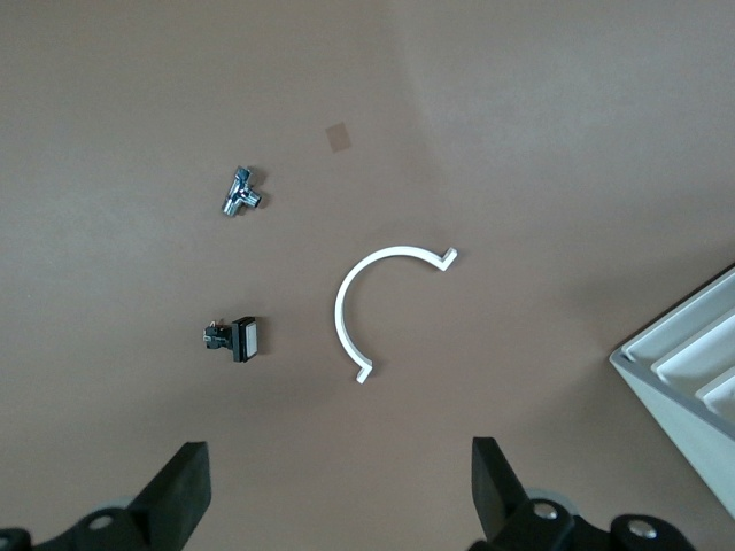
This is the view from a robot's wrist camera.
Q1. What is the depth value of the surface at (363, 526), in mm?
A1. around 597mm

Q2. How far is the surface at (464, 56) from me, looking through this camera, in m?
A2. around 0.505m

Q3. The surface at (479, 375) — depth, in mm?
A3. around 561mm

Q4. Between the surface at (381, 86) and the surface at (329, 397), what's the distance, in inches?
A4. around 15.1in

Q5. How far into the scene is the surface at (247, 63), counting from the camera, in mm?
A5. around 511mm

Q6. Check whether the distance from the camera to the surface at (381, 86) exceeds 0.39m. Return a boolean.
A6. true

